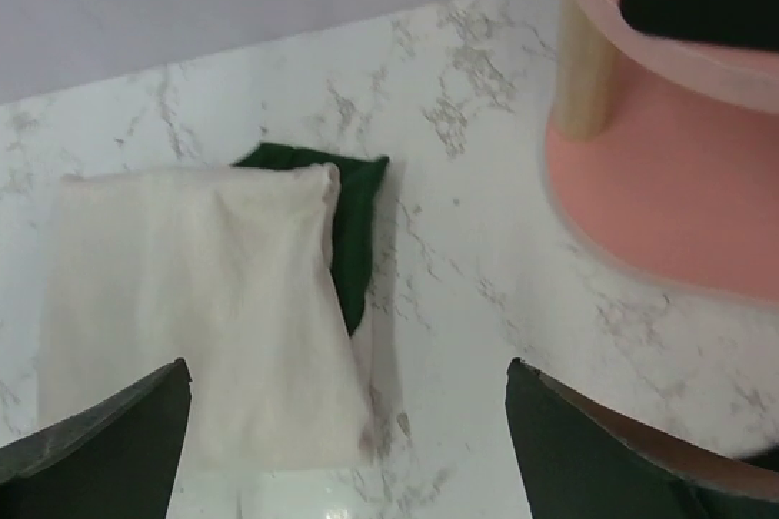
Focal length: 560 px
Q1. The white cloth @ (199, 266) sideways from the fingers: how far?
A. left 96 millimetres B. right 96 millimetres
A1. A

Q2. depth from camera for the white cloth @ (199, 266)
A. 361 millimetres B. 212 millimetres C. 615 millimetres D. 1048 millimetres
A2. A

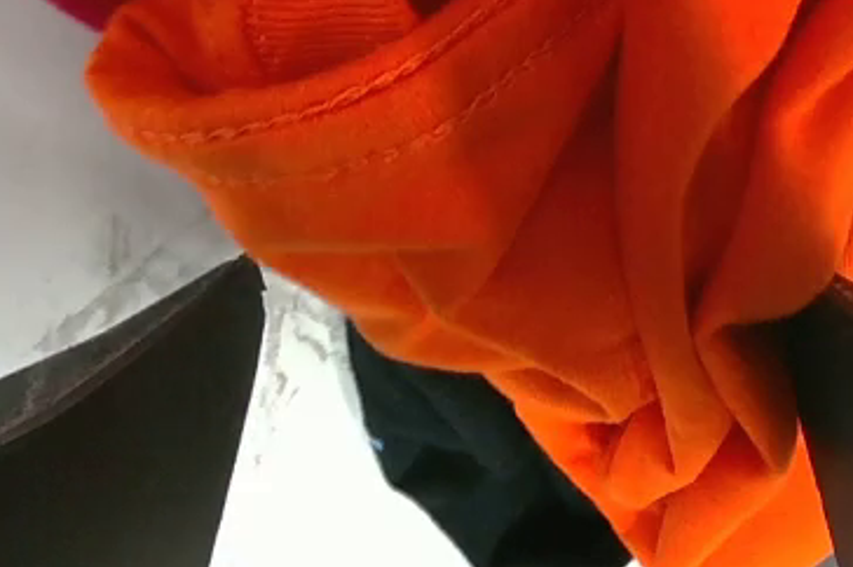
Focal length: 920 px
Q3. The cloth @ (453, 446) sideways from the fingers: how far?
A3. Left 14 millimetres

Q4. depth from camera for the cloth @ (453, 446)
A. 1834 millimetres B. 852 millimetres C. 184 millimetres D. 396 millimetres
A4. C

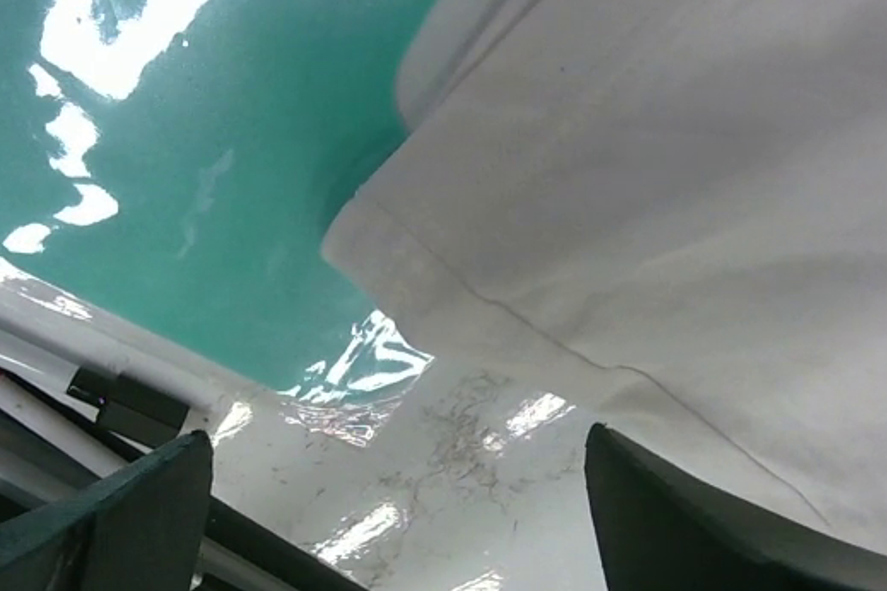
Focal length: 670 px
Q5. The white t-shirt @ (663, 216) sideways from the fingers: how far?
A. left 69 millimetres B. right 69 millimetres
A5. B

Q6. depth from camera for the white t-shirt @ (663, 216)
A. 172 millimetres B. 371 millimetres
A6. A

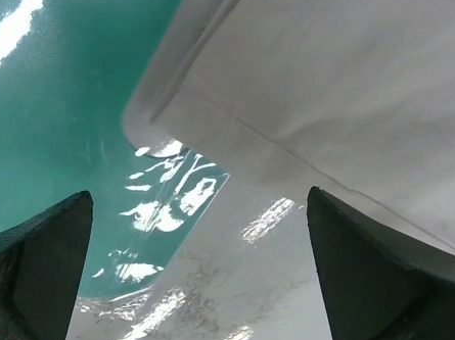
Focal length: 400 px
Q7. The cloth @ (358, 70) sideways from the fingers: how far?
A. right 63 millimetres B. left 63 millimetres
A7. A

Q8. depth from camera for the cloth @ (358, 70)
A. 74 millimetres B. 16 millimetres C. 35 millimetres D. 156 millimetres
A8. D

